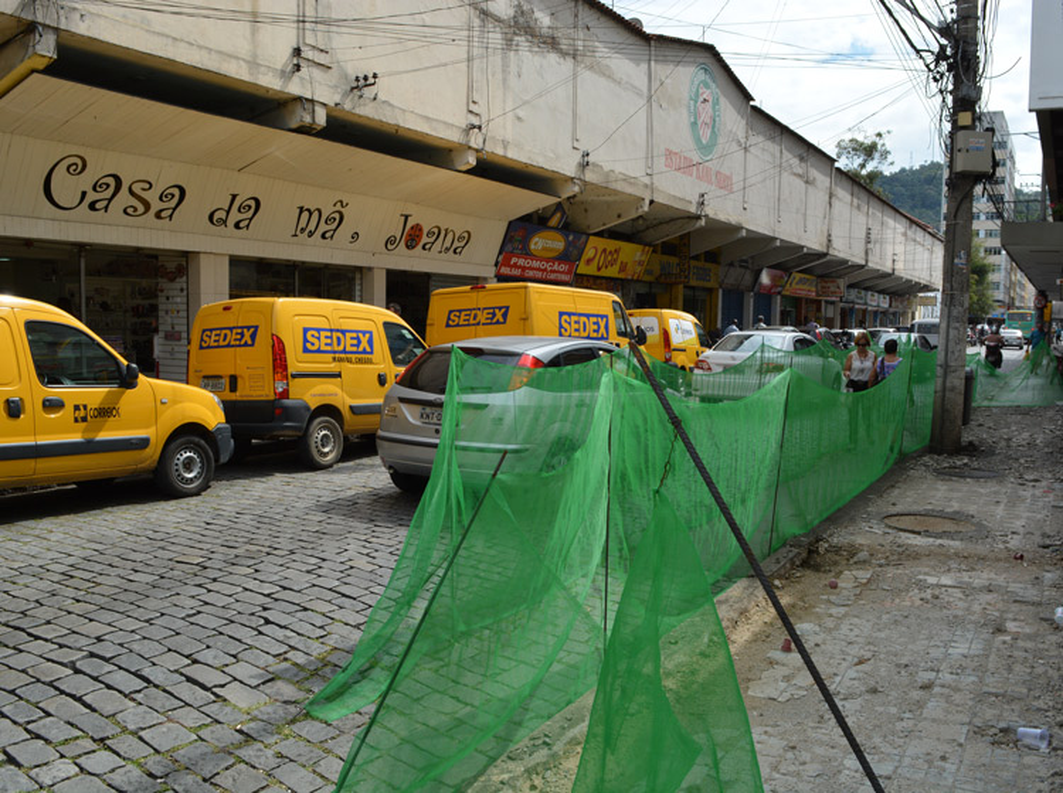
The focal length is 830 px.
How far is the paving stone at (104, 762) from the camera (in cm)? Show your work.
Opposite edges: (77, 760), (125, 763)
Physical size ≈ 18.7 cm
Size in pixels = sqrt((125 - 77)^2 + (763 - 760)^2) = 48 px
Distance = focal length * physical size / size in pixels = 830 * 18.7 / 48 = 323.4 cm
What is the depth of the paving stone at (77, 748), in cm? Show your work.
Opposite edges: (55, 747), (98, 748)
Physical size ≈ 17.3 cm
Size in pixels = sqrt((98 - 55)^2 + (748 - 747)^2) = 43 px
Distance = focal length * physical size / size in pixels = 830 * 17.3 / 43 = 333.9 cm
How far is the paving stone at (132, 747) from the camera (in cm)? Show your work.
Opposite edges: (105, 742), (153, 751)
Physical size ≈ 19.6 cm
Size in pixels = sqrt((153 - 105)^2 + (751 - 742)^2) = 49 px
Distance = focal length * physical size / size in pixels = 830 * 19.6 / 49 = 332.0 cm
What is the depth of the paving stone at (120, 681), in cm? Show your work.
Opposite edges: (99, 678), (146, 686)
Physical size ≈ 22.2 cm
Size in pixels = sqrt((146 - 99)^2 + (686 - 678)^2) = 48 px
Distance = focal length * physical size / size in pixels = 830 * 22.2 / 48 = 383.9 cm
